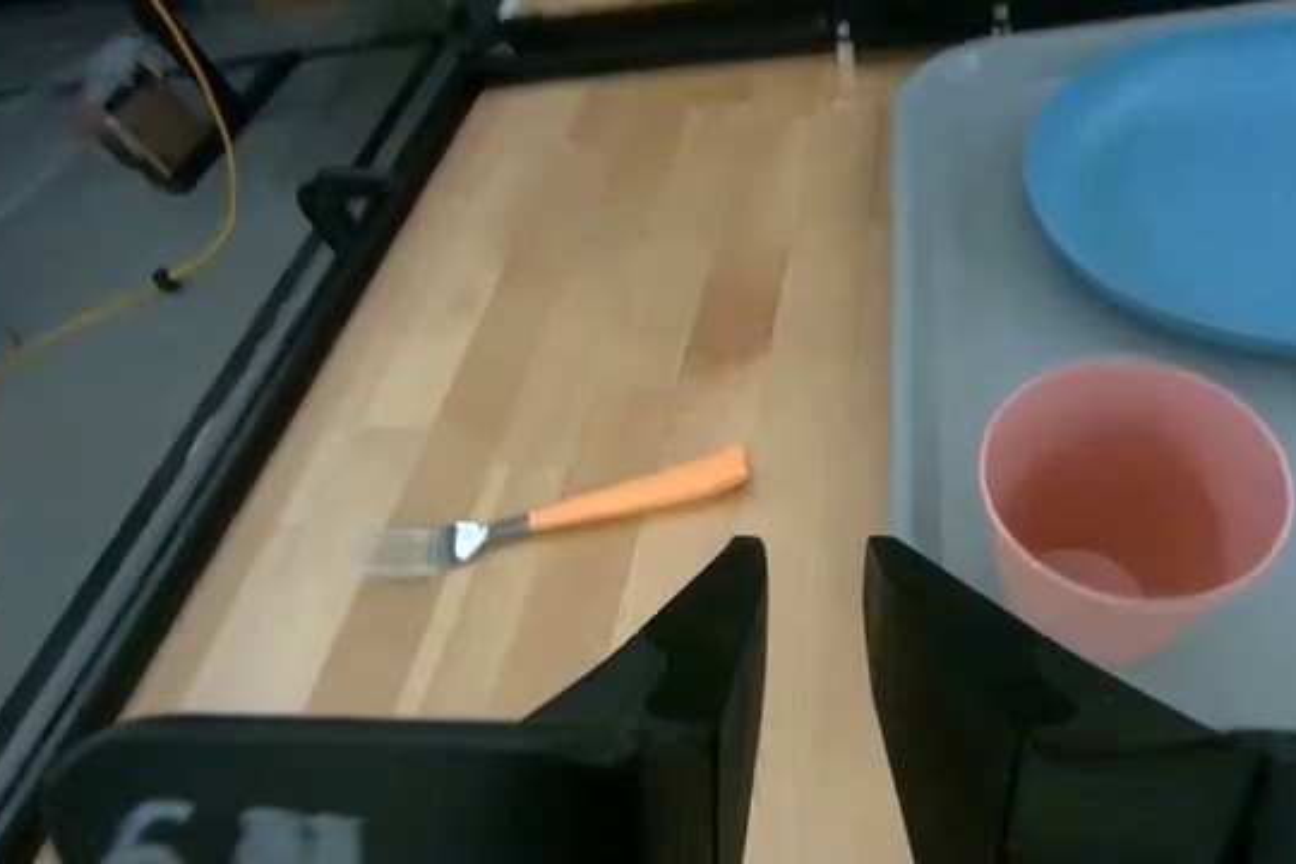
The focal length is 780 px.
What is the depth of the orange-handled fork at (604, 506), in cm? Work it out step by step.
Actual span ≈ 20.3 cm
Edge pixels: (371, 563), (749, 471)
Span in pixels = sqrt((749 - 371)^2 + (563 - 471)^2) = 389 px
Depth = focal length * actual span / span in pixels = 780 * 20.3 / 389 = 40.7 cm
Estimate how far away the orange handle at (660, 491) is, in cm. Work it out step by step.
Actual span ≈ 11.1 cm
Edge pixels: (536, 530), (746, 464)
Span in pixels = sqrt((746 - 536)^2 + (530 - 464)^2) = 220 px
Depth = focal length * actual span / span in pixels = 780 * 11.1 / 220 = 39.4 cm
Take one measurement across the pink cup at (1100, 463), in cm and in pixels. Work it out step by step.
Actual span ≈ 8.3 cm
Edge pixels: (1039, 377), (1205, 610)
Span in pixels = sqrt((1205 - 1039)^2 + (610 - 377)^2) = 286 px
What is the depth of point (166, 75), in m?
3.110
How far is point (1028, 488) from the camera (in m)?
0.269
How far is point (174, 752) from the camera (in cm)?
3.5
